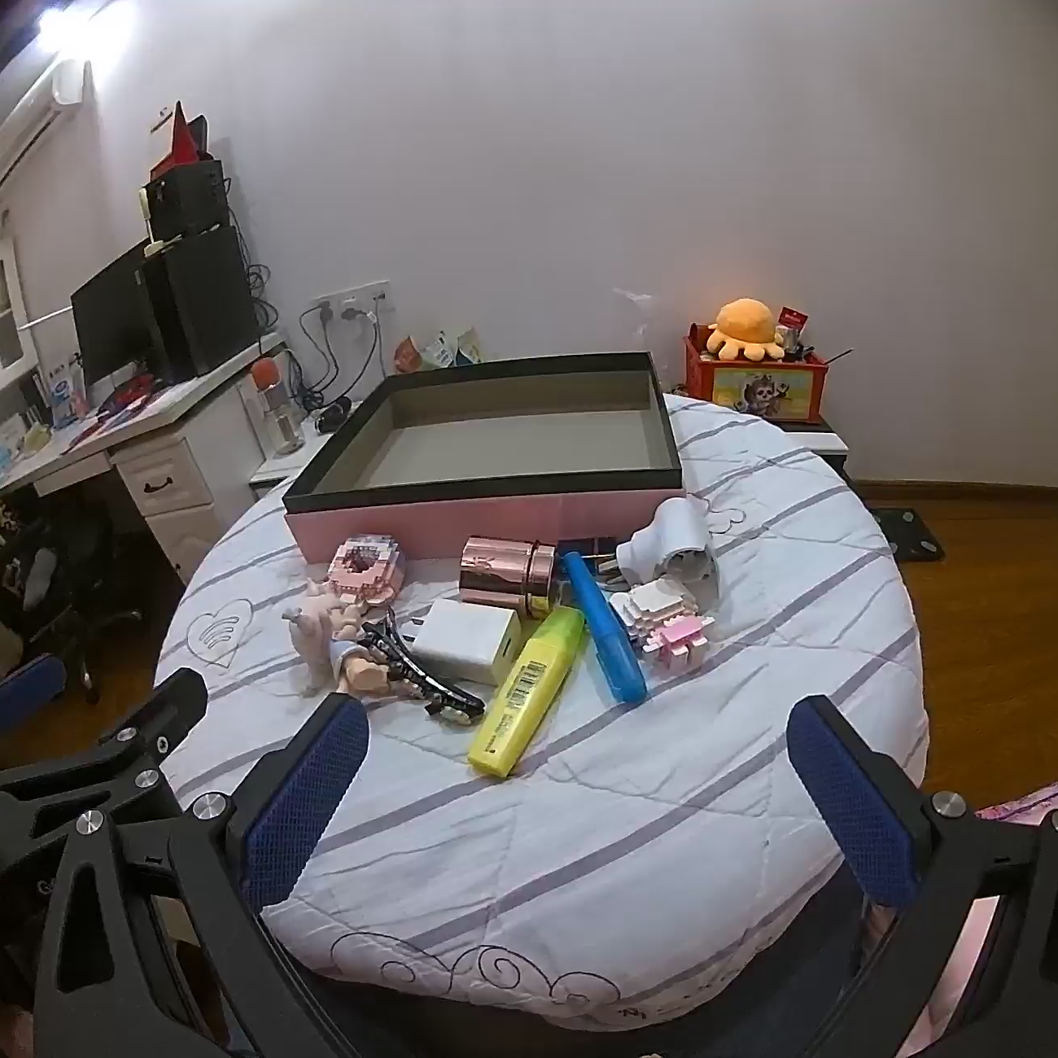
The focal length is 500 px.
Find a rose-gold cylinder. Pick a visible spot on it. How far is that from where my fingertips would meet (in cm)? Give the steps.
Where the fingertips would meet: pixel (579, 696), depth ≈ 12.9 cm
Rose-gold cylinder: pixel (509, 574), depth ≈ 27.4 cm
Forward = object depth - fingertip depth = 27.4 - 12.9 = 14.5 cm
Right of the fingertips ≈ -3.7 cm
Down from the fingertips ≈ -2.7 cm
Distance = √(forward² + right² + down²) = √(14.5² + (-3.7)² + (-2.7)²) = 15.2 cm
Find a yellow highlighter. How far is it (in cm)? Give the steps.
Pixel: (540, 670)
Edge pixels: (506, 677), (550, 703)
Span in the image = √((550 - 506)² + (703 - 677)²) = 51 px
True span ≈ 2.6 cm
Depth = focal length · true span / span in the image = 500 · 2.6 / 51 = 25.5 cm
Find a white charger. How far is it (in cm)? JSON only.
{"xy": [463, 640], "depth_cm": 26.1}
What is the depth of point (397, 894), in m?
0.170
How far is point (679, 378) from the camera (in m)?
1.299
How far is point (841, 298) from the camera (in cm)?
110.6
